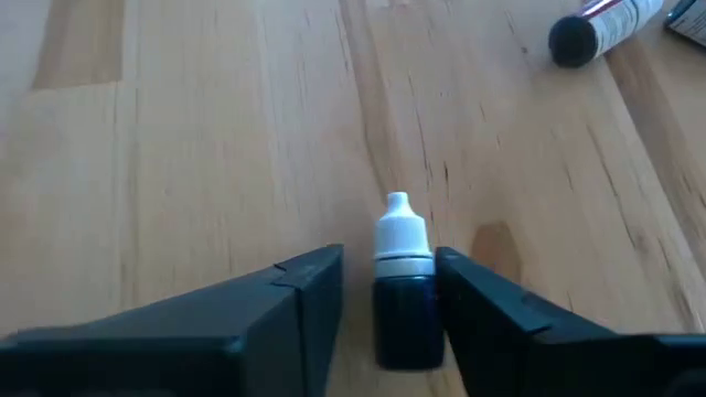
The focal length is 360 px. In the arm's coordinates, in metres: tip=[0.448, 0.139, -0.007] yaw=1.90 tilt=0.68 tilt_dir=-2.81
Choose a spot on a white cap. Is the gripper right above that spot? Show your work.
White cap: pixel (400, 234)
Where the gripper would land: (394, 260)
Offset right in the picture: about 0.000 m
Offset up in the picture: about 0.004 m
Picture right, in the arm's axes = (cos(yaw), sin(yaw)) = (cos(1.90), sin(1.90)) = (-0.323, 0.946)
Picture up, in the arm's axes = (-sin(yaw), cos(yaw)) = (-0.946, -0.323)
Move = offset right * picture right + offset up * picture up = 0.000 * (-0.323, 0.946) + 0.004 * (-0.946, -0.323) = (-0.004, -0.001) m
New position = tip + move = (0.448, 0.139) + (-0.004, -0.001) = (0.444, 0.138) m
Distance to move = sqrt((-0.004)^2 + (-0.001)^2) = 0.004 m
Lined up (within 0.02 m)? 0.004 < 0.02, so yes
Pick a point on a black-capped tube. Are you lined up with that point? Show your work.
Black-capped tube: pixel (606, 25)
Where the gripper would land: (394, 260)
Offset right in the picture: about 0.073 m
Offset up in the picture: about 0.078 m
Picture right, in the arm's axes = (cos(yaw), sin(yaw)) = (cos(1.90), sin(1.90)) = (-0.323, 0.946)
Picture up, in the arm's axes = (-sin(yaw), cos(yaw)) = (-0.946, -0.323)
Move = offset right * picture right + offset up * picture up = 0.073 * (-0.323, 0.946) + 0.078 * (-0.946, -0.323) = (-0.097, 0.044) m
New position = tip + move = (0.448, 0.139) + (-0.097, 0.044) = (0.351, 0.183) m
Distance to move = sqrt((-0.097)^2 + 0.044^2) = 0.107 m
Lined up (within 0.02 m)? 0.107 >= 0.02, so no
